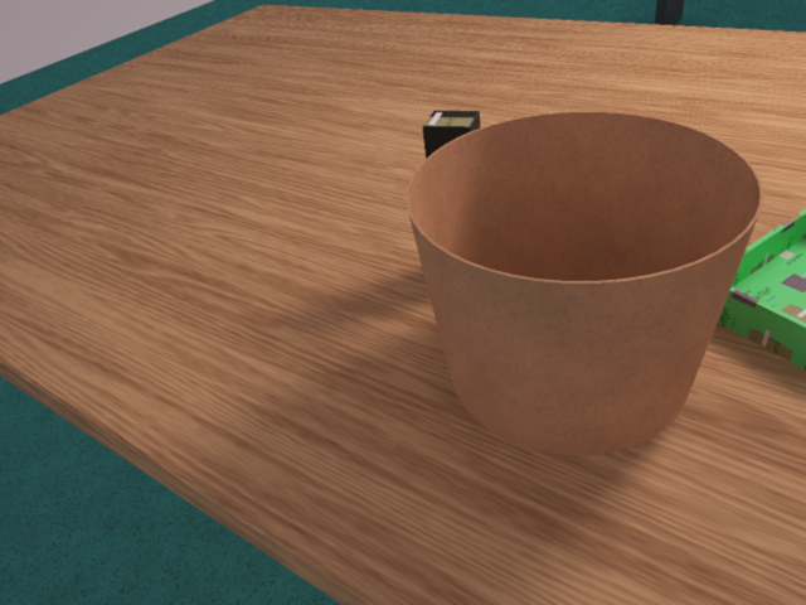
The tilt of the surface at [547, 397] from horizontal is 84°.
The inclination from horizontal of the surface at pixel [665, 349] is 84°.
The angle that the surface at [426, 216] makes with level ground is 84°.
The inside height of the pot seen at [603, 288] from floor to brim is 121 mm.
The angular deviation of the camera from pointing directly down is 52°.
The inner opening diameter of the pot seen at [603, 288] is 168 mm.
